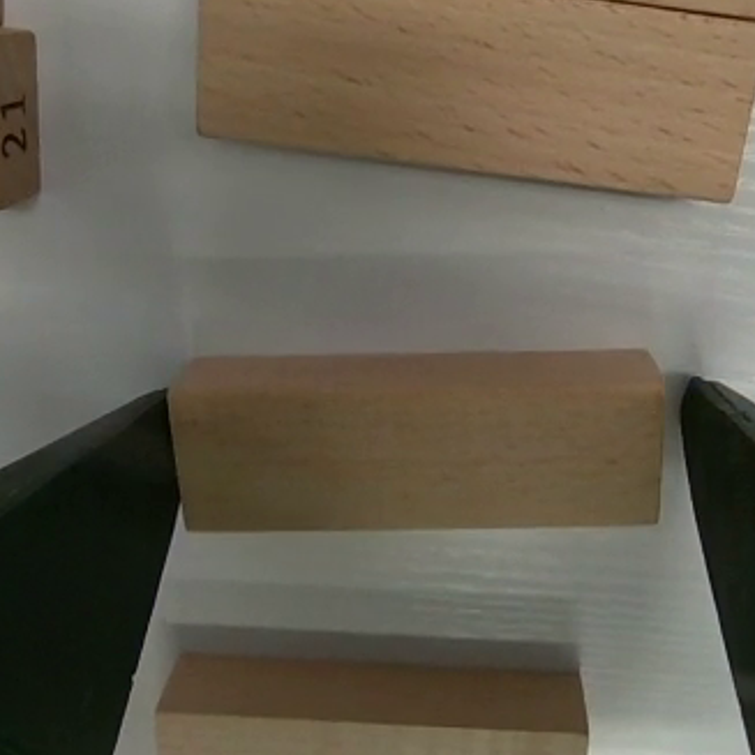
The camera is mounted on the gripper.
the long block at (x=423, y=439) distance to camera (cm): 13.9
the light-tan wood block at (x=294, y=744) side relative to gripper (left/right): left
